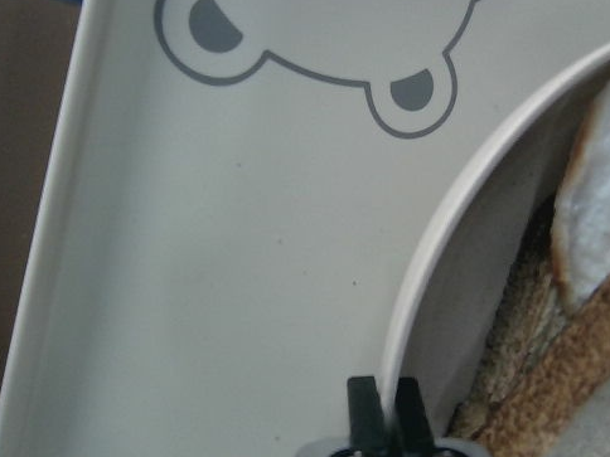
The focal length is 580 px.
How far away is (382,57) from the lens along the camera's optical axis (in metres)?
0.196

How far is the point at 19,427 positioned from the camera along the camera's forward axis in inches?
7.06

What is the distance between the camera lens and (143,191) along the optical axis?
181 millimetres

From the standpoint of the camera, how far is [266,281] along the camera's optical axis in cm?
19.8

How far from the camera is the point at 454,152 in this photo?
0.212 m

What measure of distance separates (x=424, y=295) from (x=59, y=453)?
0.403ft

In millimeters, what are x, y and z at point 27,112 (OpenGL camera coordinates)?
(-78, 33, -168)

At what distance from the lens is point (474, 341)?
7.05 inches

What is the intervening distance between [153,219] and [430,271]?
0.282ft

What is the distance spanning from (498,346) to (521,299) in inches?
0.63

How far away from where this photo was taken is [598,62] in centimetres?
15.3

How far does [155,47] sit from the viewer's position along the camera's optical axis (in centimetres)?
17.4

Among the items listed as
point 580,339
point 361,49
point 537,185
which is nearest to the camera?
point 580,339

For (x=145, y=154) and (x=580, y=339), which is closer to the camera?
(x=580, y=339)

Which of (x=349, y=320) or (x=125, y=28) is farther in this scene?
(x=349, y=320)

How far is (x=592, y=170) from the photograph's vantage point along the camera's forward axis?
155mm

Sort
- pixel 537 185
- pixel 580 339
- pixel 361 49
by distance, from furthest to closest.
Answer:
1. pixel 361 49
2. pixel 537 185
3. pixel 580 339

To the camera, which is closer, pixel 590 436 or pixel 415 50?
pixel 590 436

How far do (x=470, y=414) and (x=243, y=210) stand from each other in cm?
9.4

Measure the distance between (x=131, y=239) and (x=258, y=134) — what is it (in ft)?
0.169

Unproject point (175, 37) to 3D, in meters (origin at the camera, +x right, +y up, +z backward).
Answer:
(-0.039, 0.057, -0.175)

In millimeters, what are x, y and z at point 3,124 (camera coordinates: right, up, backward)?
(-84, 29, -167)

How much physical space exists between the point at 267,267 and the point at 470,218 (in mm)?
70
